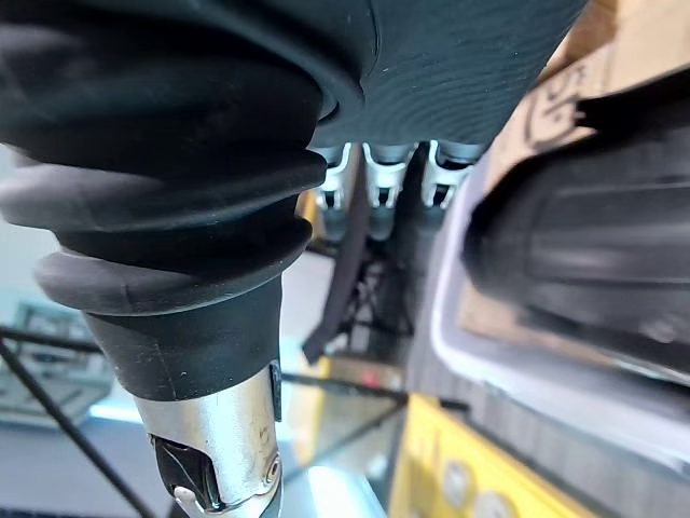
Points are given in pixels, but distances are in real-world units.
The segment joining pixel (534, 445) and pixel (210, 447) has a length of 888 mm.
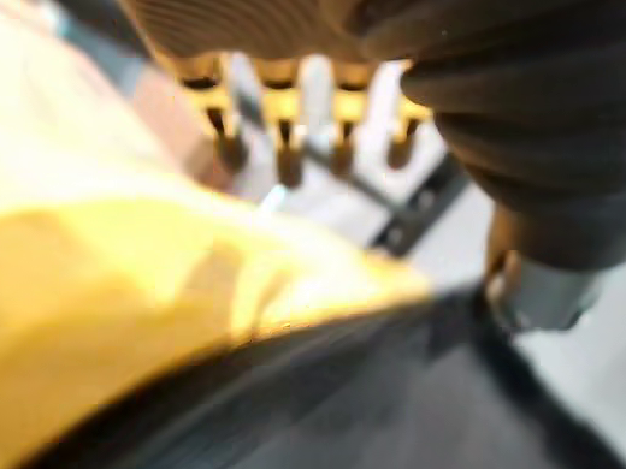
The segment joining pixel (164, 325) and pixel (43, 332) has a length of 22 mm.
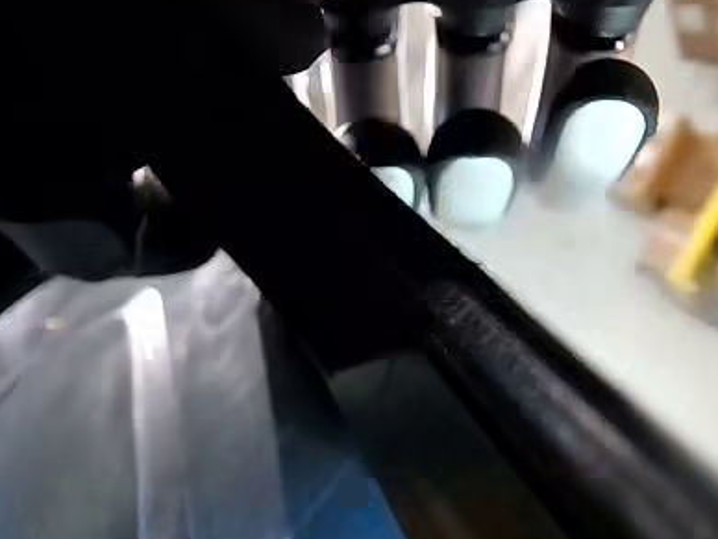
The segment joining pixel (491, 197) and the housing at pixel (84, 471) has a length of 98 mm.
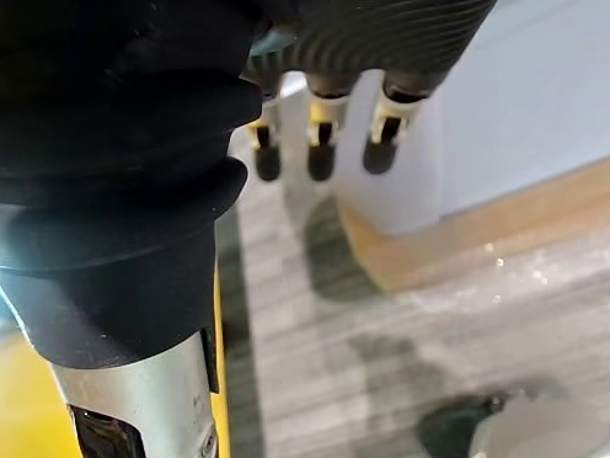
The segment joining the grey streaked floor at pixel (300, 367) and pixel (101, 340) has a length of 594 mm.
